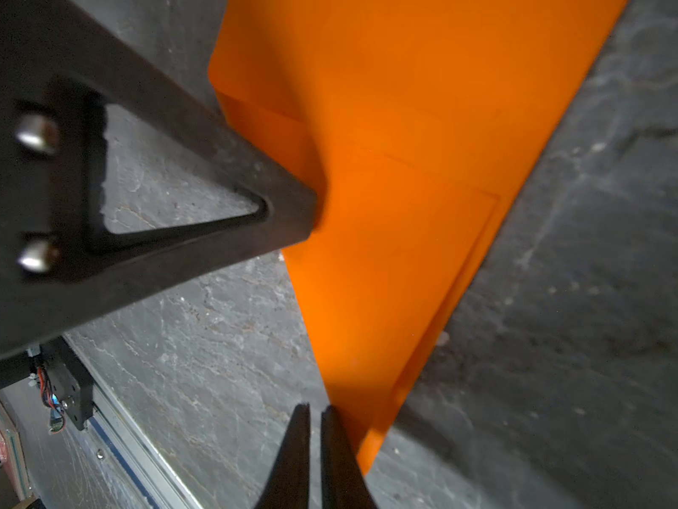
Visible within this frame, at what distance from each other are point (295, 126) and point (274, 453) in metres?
0.136

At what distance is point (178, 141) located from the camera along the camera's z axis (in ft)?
0.197

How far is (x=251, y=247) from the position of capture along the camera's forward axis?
7.9 centimetres

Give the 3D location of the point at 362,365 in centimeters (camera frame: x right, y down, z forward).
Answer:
(0.8, 3.5, 9.7)

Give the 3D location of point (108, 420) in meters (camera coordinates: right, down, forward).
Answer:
(-0.202, 0.136, 0.233)

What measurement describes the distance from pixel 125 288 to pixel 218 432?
127mm

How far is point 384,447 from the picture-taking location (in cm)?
10.4

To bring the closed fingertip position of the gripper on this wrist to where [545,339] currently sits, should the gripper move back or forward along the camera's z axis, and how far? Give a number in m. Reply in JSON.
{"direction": "back", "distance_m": 0.019}

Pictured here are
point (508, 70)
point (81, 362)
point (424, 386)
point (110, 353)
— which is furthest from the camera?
point (81, 362)

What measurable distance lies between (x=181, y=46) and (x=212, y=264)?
0.087 metres

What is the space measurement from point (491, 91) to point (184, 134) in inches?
2.69

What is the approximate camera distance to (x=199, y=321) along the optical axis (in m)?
0.139

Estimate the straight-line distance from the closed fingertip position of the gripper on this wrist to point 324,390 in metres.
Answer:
0.018

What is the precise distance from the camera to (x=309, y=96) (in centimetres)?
8.4

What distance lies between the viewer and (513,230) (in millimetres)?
72

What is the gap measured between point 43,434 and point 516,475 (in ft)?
1.851

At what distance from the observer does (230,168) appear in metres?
0.069

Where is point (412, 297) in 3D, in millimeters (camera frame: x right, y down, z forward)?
(21, 12, 85)

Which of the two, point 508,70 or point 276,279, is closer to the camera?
point 508,70

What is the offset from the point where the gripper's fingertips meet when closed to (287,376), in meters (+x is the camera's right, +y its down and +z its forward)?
(-0.013, -0.003, 0.025)

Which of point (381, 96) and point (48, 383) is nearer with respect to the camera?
point (381, 96)

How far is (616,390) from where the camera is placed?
7.1cm

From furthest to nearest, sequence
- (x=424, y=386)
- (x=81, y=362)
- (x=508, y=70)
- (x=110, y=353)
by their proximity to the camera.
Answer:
(x=81, y=362) > (x=110, y=353) > (x=424, y=386) > (x=508, y=70)

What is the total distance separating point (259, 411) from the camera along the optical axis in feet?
0.435

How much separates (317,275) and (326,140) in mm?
41

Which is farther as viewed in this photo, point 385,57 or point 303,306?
point 303,306

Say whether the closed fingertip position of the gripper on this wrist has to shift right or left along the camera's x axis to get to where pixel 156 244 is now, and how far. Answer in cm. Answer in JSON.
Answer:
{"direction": "left", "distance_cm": 3.7}
